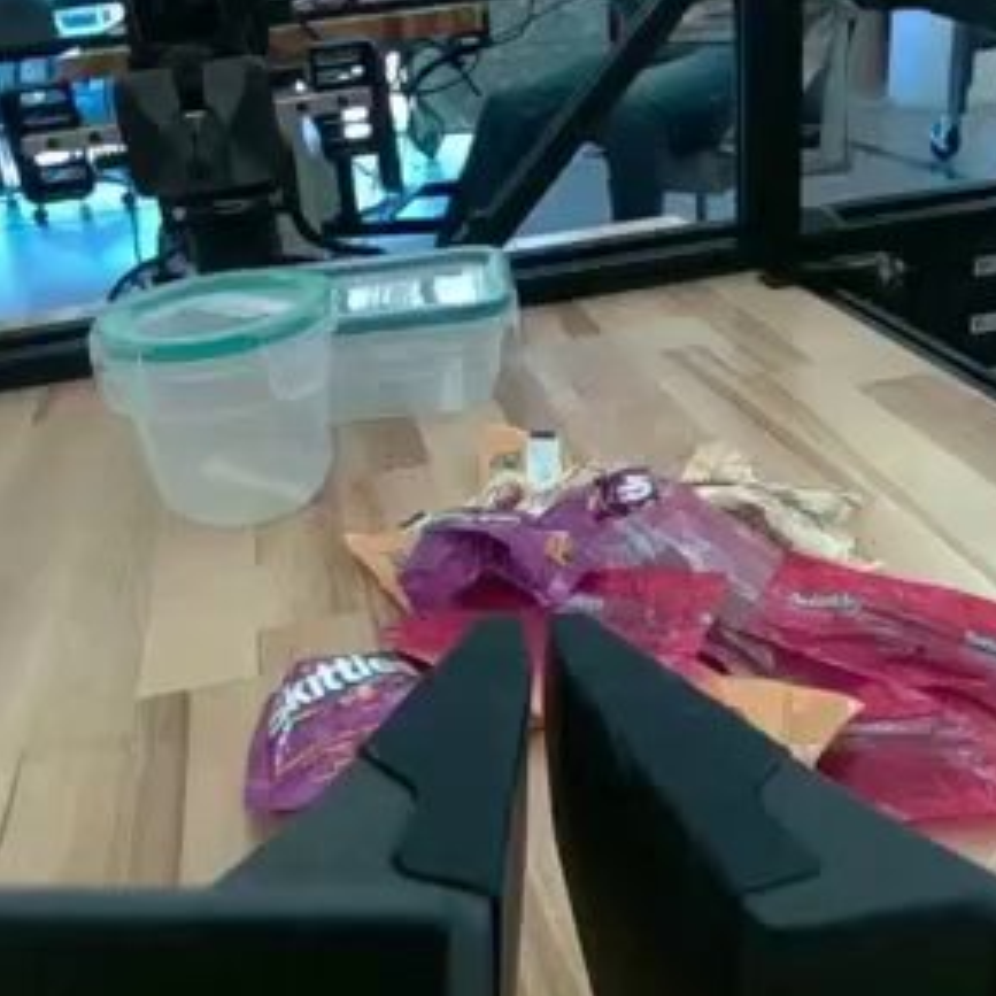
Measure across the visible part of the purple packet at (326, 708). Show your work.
True size ≈ 5.9 cm
Opposite edges: (245, 804), (375, 652)
Apparent size = sqrt((375 - 245)^2 + (804 - 652)^2) = 200 px
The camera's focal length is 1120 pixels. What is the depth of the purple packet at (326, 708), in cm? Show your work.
Depth = focal length * true size / apparent size = 1120 * 5.9 / 200 = 33.0 cm
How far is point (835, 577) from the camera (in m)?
0.328
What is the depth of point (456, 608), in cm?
37.4
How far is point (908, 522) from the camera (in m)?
0.401
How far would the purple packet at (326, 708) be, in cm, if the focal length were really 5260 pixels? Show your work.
Depth = focal length * true size / apparent size = 5260 * 5.9 / 200 = 155.2 cm
